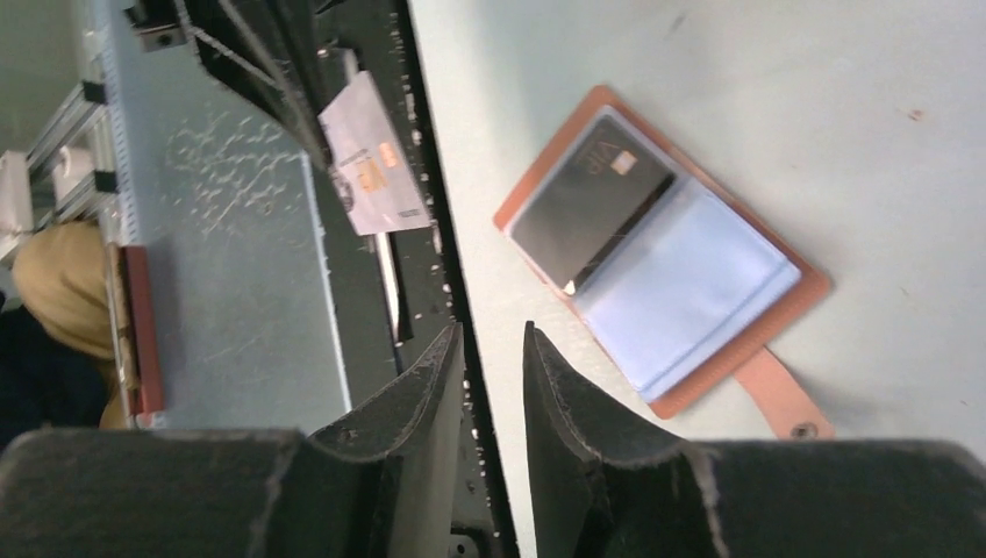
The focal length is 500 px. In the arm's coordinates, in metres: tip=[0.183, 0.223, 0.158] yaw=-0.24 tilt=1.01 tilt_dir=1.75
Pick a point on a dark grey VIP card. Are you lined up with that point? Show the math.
Dark grey VIP card: at (597, 194)
Going straight down, the gripper lands at: (635, 310)
Gap right in the image ≈ -0.020 m
Gap up in the image ≈ 0.062 m
Image right, in the arm's axes = (cos(yaw), sin(yaw)) = (cos(-0.24), sin(-0.24)) = (0.971, -0.238)
Image up, in the arm's axes = (-sin(yaw), cos(yaw)) = (0.238, 0.971)
Move = gap right * image right + gap up * image up = -0.020 * (0.971, -0.238) + 0.062 * (0.238, 0.971) = (-0.005, 0.065) m
New position = tip + move = (0.183, 0.223) + (-0.005, 0.065) = (0.178, 0.288) m
Length of the move = sqrt((-0.005)^2 + 0.065^2) = 0.065 m
Lined up (within 0.02 m)? 0.065 >= 0.02, so no
